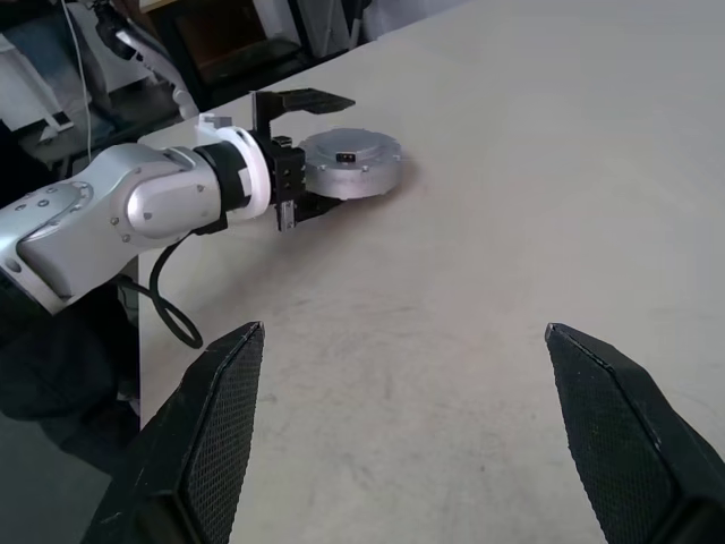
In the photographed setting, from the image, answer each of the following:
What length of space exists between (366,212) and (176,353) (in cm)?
18.7

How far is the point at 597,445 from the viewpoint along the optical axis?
80mm

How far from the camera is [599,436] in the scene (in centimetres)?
8.0

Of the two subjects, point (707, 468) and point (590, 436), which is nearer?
point (707, 468)

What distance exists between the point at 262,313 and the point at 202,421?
266 millimetres

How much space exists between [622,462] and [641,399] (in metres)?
0.011

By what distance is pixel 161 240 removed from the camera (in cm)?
28.4

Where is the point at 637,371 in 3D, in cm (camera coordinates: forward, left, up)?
(7.8, -4.9, -1.8)

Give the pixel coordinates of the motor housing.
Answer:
(352, 162)

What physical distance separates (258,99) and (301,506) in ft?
0.863

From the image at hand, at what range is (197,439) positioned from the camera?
67 millimetres

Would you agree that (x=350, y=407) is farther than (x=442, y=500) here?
Yes

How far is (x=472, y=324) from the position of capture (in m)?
0.273

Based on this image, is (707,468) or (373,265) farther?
(373,265)

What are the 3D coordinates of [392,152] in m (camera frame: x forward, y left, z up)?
(0.372, -0.028, 0.097)

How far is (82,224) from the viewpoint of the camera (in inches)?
9.50

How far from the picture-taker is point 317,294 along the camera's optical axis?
329mm

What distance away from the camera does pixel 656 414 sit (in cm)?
7.0
